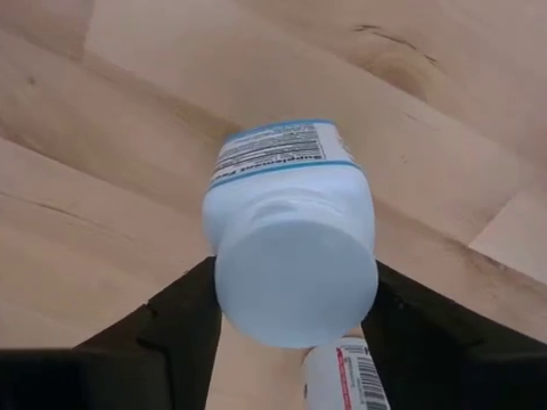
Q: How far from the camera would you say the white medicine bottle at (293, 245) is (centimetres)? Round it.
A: 8
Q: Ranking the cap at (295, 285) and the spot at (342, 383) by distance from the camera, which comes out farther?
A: spot at (342, 383)
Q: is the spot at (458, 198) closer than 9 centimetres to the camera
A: no
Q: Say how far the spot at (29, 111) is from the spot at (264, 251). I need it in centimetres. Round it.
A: 13
